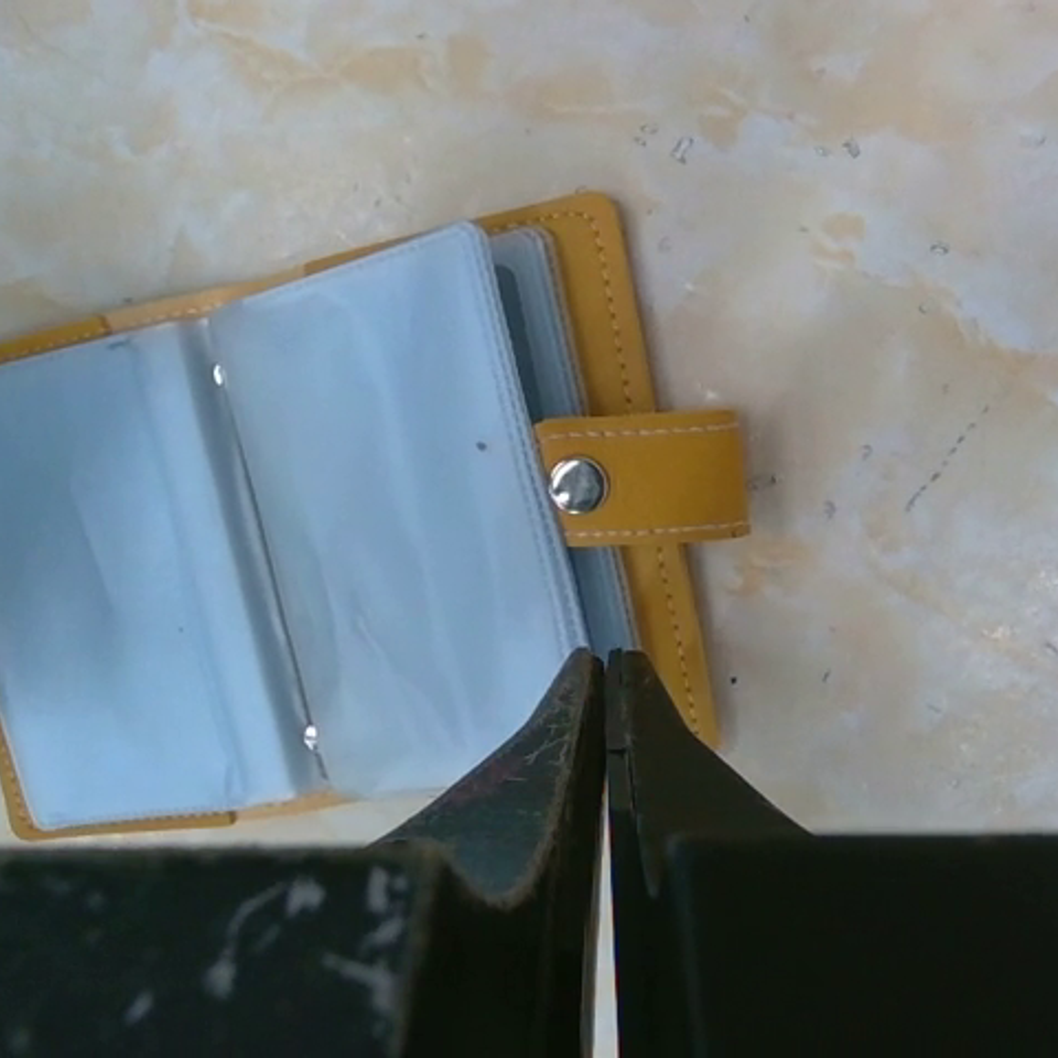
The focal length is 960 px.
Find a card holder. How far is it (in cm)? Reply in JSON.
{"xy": [276, 596], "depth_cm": 18.6}
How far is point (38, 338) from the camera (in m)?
0.19
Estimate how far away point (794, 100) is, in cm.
15.9
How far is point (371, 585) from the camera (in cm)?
17.6
